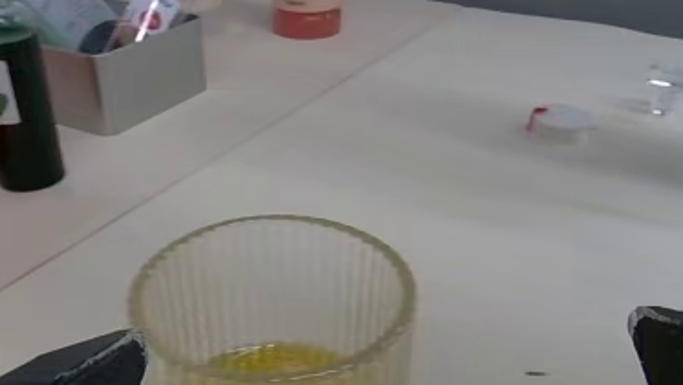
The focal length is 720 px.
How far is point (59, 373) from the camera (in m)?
0.079
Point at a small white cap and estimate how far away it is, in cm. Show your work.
Position in the image: (553, 121)
Endpoints: (528, 123), (594, 123)
Apparent span = 594 - 528 = 66 px
True span ≈ 4.4 cm
Distance from the camera = focal length * true span / apparent span = 720 * 4.4 / 66 = 48.0 cm
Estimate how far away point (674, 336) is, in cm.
9.1
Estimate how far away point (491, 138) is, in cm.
46.4
